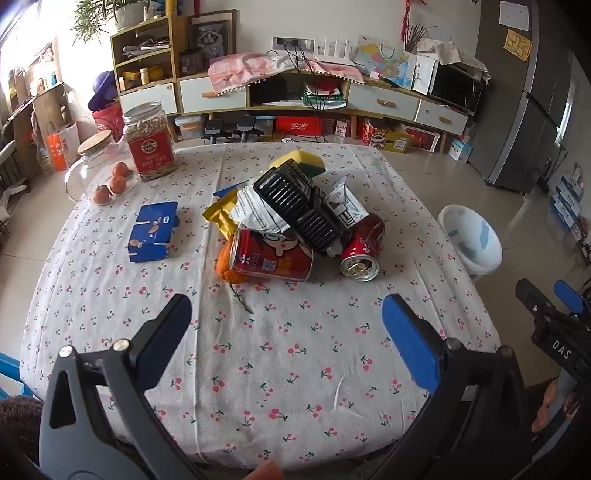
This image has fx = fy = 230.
Question: Which is nearer to the camera, would you say: point 400,163 or point 340,192?
Answer: Pretty sure it's point 340,192.

Question: Which is nearer to the camera, would you say: point 275,263 or point 162,328?
Answer: Pretty sure it's point 162,328.

Question: Which is nearer to the camera, would you say: point 243,52 or point 431,298?
Answer: Pretty sure it's point 431,298.

Question: Tell me the distance from the viewpoint to point 192,294.
Answer: The depth is 25.0 cm.

Question: How far is it from point 192,294 over to point 431,298?
Answer: Just about 31.2 cm.

Question: Point 243,52 is how far from point 162,328?
Answer: Somewhere around 150.6 cm.

